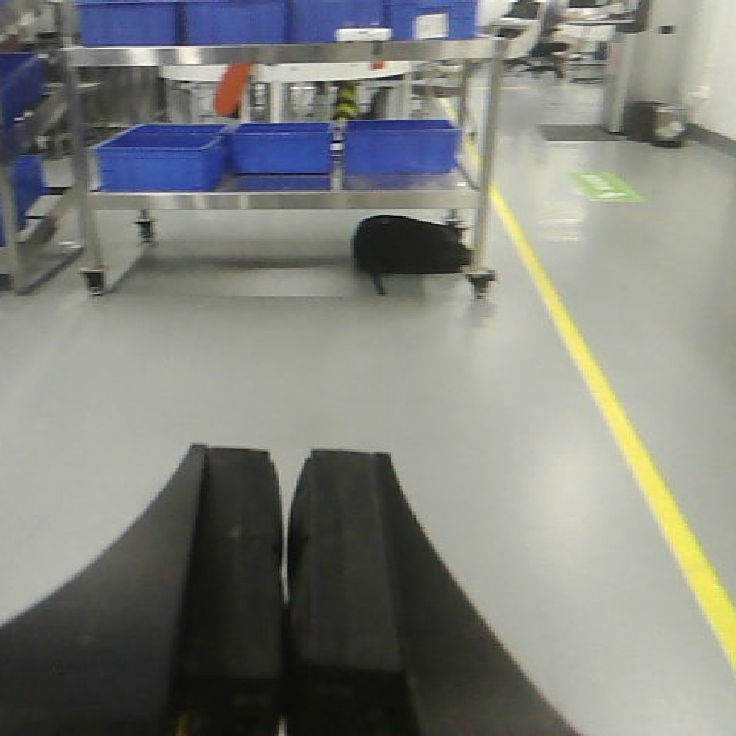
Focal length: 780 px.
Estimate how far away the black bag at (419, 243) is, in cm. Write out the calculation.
True span ~ 42.4 cm
Endpoints: (353, 261), (458, 233)
Apparent span = sqrt((458 - 353)**2 + (261 - 233)**2) = 109 px
Depth = focal length * true span / apparent span = 780 * 42.4 / 109 = 303.4 cm
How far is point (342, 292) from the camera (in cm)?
282.3
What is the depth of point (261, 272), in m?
3.050
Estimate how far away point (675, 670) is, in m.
1.239
